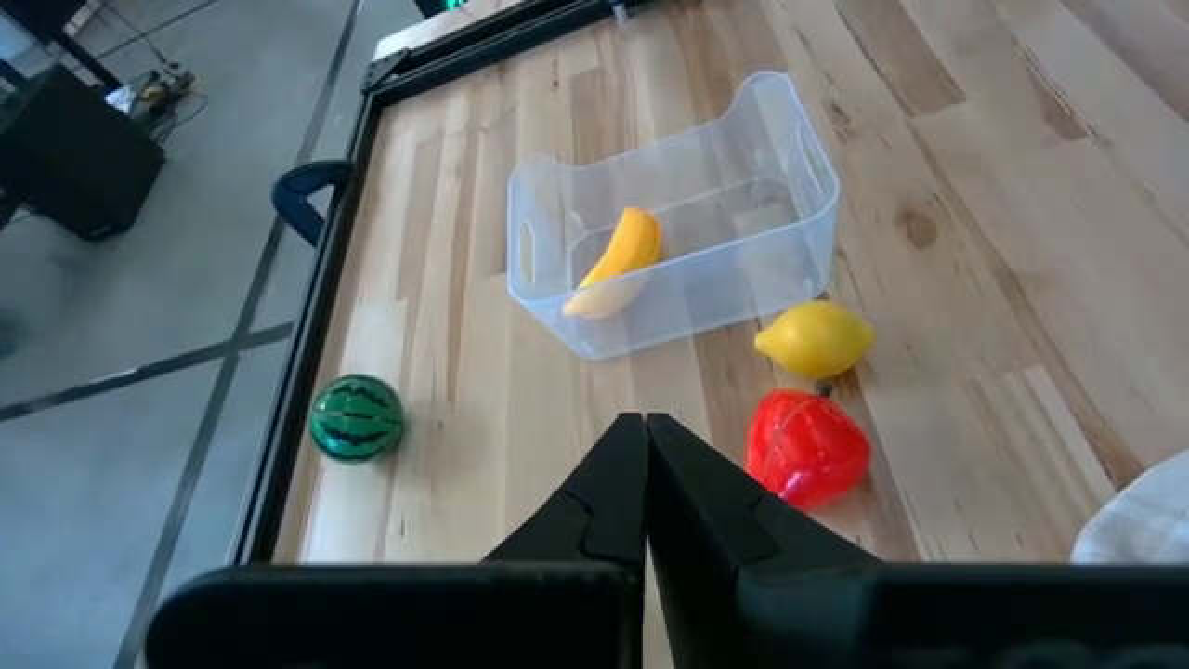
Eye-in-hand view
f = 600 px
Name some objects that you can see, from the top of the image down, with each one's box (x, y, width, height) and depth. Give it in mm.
- black box: [0, 65, 163, 177]; 2786 mm
- clear plastic bin: [507, 72, 333, 289]; 442 mm
- yellow banana: [563, 206, 98, 114]; 410 mm
- yellow lemon: [754, 301, 121, 80]; 322 mm
- green watermelon: [310, 375, 95, 88]; 400 mm
- red bell pepper: [747, 387, 124, 124]; 291 mm
- white cloth: [1070, 452, 119, 111]; 247 mm

